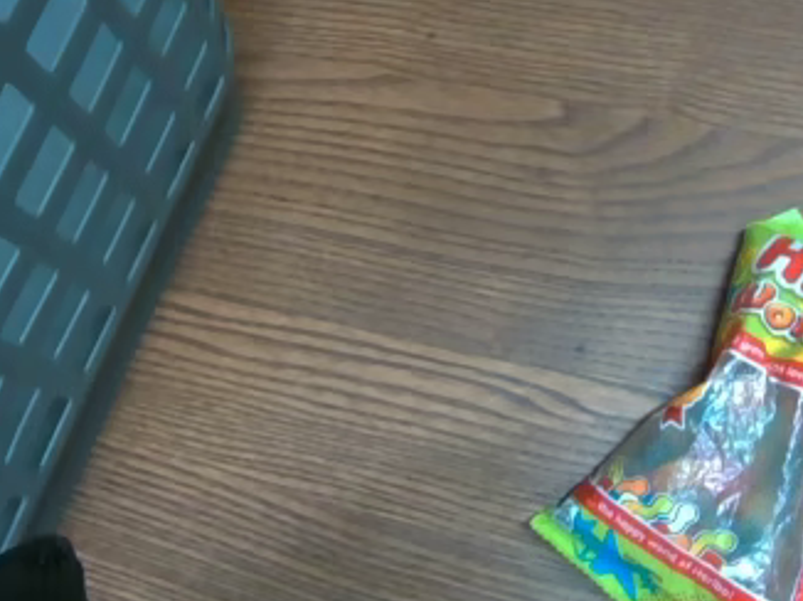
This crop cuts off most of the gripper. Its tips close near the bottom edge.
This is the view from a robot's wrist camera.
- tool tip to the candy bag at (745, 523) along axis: 13.6 cm
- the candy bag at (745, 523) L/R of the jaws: right
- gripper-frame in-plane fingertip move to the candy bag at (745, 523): 8.4 cm to the right / 11.2 cm down
